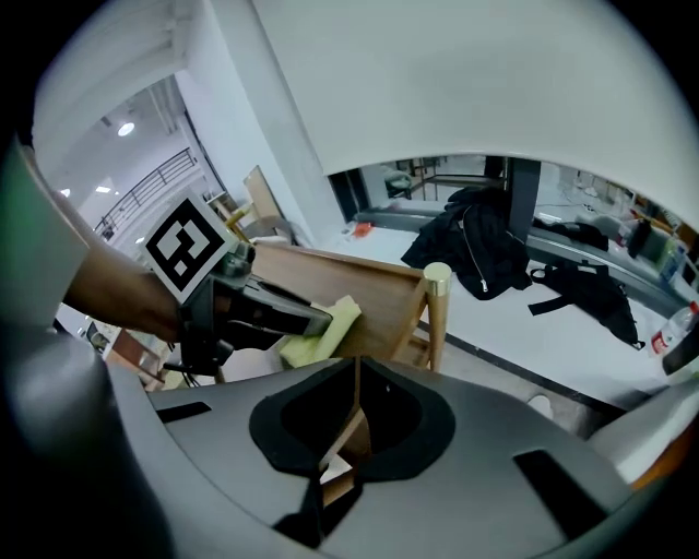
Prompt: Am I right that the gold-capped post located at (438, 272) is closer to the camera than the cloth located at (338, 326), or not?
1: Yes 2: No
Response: 1: Yes

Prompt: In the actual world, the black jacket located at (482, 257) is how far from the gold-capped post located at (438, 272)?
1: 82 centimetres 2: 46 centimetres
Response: 2: 46 centimetres

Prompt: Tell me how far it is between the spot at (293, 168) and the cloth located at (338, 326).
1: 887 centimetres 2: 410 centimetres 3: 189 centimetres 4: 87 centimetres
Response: 4: 87 centimetres

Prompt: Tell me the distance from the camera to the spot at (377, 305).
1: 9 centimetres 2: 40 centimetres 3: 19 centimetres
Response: 3: 19 centimetres

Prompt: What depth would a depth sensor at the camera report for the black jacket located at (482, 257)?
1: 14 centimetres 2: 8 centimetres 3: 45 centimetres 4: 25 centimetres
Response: 3: 45 centimetres

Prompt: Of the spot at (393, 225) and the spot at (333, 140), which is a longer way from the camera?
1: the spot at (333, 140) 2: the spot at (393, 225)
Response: 2: the spot at (393, 225)

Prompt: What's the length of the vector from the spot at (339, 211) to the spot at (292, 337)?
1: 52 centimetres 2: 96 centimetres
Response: 2: 96 centimetres

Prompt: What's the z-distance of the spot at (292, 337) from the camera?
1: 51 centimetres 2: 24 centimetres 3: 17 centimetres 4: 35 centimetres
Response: 3: 17 centimetres

